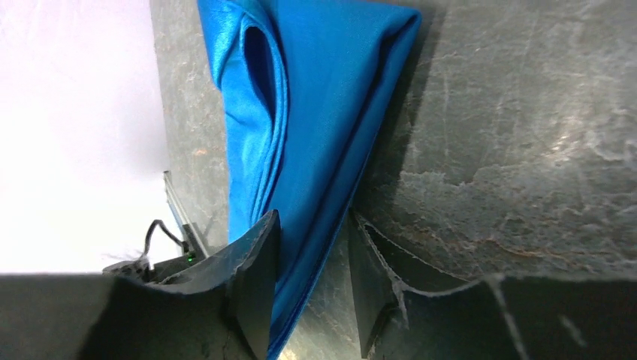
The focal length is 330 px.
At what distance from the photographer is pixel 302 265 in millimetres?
146

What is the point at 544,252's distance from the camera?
0.086 m

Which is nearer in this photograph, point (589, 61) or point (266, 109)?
point (589, 61)

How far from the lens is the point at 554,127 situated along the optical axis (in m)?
0.080

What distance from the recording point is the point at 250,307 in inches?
3.28

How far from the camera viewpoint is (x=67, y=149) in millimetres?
609

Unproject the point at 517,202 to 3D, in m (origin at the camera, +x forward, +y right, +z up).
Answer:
(0.090, 0.056, -0.006)

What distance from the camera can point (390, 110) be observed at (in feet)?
0.408

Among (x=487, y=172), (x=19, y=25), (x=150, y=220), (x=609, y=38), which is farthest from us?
(x=150, y=220)

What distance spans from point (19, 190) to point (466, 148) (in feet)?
2.527

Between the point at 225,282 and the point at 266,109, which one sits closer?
the point at 225,282

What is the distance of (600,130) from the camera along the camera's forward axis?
0.072 metres

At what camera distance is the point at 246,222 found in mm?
249

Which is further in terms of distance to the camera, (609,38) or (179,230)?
(179,230)

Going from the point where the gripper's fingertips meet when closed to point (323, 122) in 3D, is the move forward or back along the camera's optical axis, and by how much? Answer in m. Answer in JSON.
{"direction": "back", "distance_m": 0.020}

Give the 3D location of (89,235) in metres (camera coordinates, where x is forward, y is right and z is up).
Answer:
(0.688, -0.485, -0.115)

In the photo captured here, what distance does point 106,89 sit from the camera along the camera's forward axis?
604 mm

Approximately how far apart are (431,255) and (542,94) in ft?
0.211

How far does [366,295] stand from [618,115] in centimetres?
7.5

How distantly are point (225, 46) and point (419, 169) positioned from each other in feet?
0.426

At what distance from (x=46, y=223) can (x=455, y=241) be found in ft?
2.578

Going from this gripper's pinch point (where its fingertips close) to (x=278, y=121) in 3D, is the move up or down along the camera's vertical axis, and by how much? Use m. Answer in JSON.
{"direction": "up", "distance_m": 0.049}

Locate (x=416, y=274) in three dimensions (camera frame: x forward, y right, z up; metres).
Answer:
(0.077, 0.024, -0.022)

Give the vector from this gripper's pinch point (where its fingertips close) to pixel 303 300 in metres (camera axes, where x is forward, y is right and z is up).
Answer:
(0.009, -0.005, -0.042)

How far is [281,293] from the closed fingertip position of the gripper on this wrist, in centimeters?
3.8

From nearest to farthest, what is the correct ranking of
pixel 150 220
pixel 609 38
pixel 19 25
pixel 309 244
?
pixel 609 38 < pixel 309 244 < pixel 19 25 < pixel 150 220

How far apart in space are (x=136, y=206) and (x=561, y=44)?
0.798 metres
